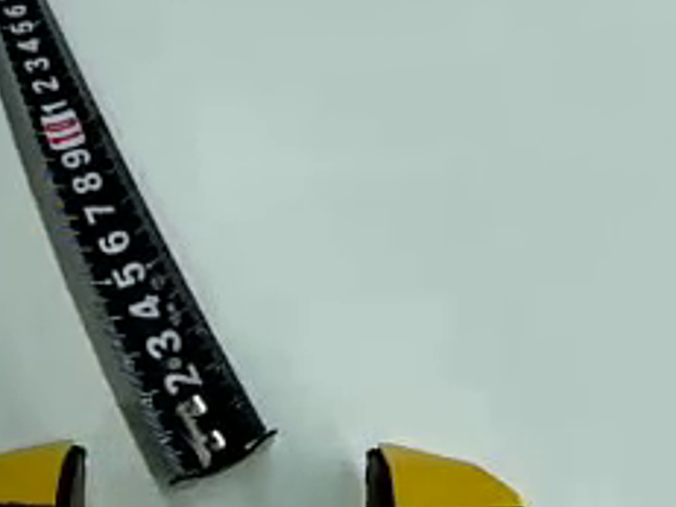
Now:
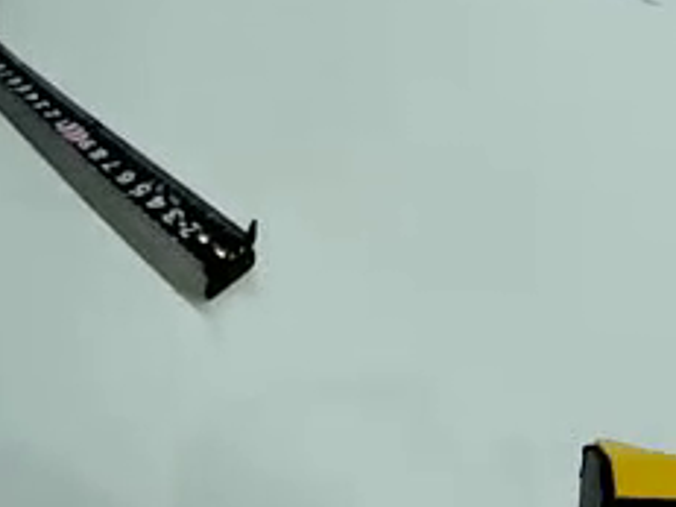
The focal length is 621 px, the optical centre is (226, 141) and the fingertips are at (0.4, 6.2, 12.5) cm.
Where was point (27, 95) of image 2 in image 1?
[15, 23]
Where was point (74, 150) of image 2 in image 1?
[31, 114]
